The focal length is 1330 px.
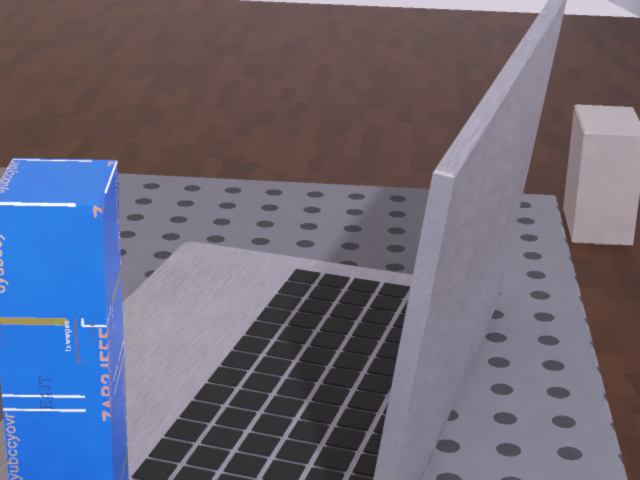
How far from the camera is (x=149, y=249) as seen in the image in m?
0.881

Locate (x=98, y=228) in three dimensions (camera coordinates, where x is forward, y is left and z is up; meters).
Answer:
(0.465, 0.077, 0.004)

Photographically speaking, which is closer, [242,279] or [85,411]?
[85,411]

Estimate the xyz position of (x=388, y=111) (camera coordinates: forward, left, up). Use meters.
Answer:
(3.840, -0.198, 0.371)

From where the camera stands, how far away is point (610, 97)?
4.024m

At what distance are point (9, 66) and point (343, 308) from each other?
140.32 inches

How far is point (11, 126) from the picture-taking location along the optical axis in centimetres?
362.8

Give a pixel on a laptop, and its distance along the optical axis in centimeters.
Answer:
[330, 331], 75.3 centimeters

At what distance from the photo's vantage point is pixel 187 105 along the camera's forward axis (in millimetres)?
3841

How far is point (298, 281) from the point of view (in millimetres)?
813

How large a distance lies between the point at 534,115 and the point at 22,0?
447.7cm

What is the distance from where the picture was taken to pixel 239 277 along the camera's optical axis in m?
0.817

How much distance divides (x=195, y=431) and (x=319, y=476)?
71mm

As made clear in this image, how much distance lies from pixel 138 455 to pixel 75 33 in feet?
13.320

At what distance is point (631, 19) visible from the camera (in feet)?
16.191

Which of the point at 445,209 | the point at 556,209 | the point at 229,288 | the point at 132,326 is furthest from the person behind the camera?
the point at 556,209

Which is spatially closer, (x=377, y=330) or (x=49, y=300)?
(x=49, y=300)

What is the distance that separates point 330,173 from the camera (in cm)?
336.0
